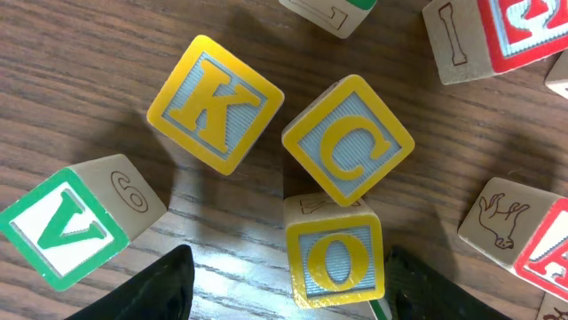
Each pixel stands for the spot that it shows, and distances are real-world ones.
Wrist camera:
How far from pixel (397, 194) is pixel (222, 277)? 8.2 cm
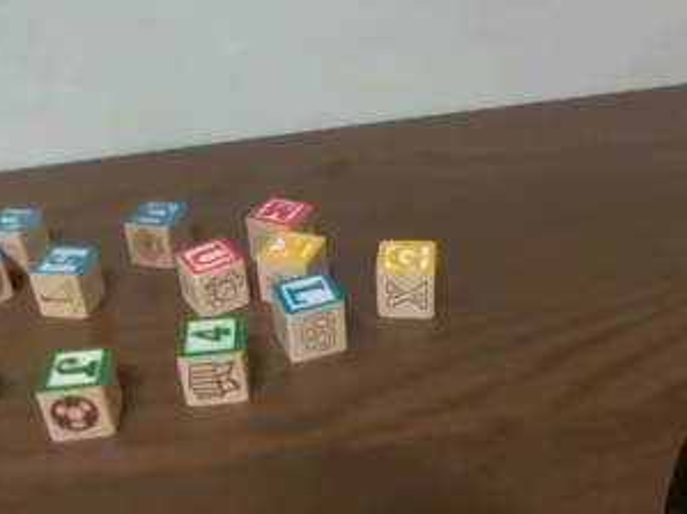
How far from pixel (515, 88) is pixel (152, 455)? 45.8 cm
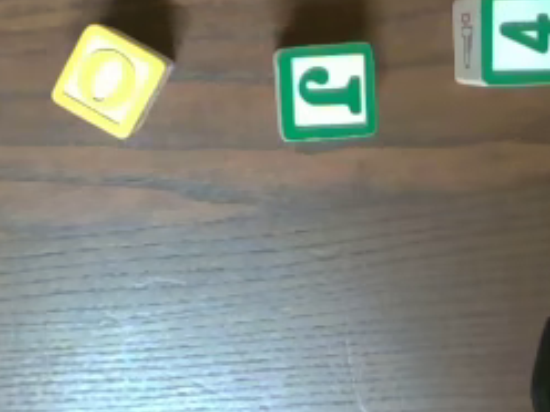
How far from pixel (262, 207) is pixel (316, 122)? 4.8 cm
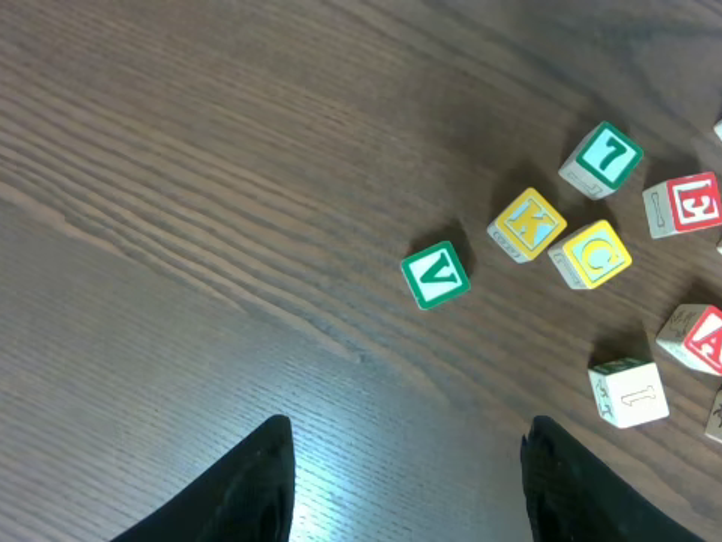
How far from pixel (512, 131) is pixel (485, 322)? 12.0 cm
